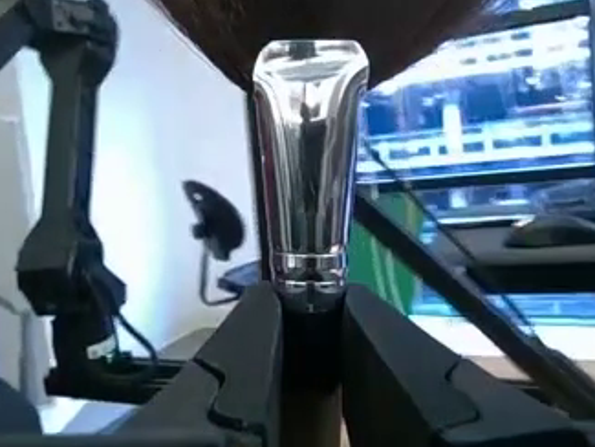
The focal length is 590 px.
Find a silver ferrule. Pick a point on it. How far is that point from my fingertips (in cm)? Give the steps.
Where the fingertips would meet: pixel (315, 305), depth: about 10.9 cm
Silver ferrule: pixel (306, 151), depth: about 9.1 cm
Ahead = object depth - fingertip depth = 9.1 - 10.9 = -1.8 cm
Right of the fingertips: about -0.3 cm
Down from the fingertips: about -2.7 cm
Distance = sqrt(ahead^2 + right^2 + down^2) = sqrt((-1.8)^2 + (-0.3)^2 + (-2.7)^2) = 3.3 cm
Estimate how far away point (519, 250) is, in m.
0.801
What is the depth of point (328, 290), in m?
0.096
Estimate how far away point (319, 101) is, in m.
0.090
